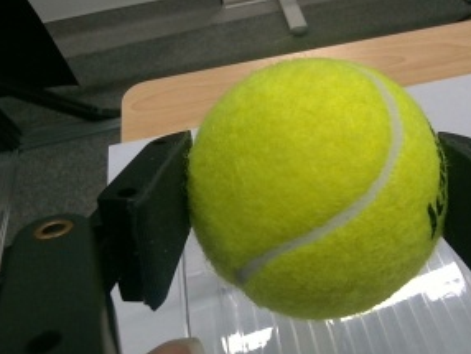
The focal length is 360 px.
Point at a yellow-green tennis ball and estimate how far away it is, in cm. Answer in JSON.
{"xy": [315, 183], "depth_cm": 7.8}
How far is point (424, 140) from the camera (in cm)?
8.7
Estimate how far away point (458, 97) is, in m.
0.311
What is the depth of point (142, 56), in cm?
146.0
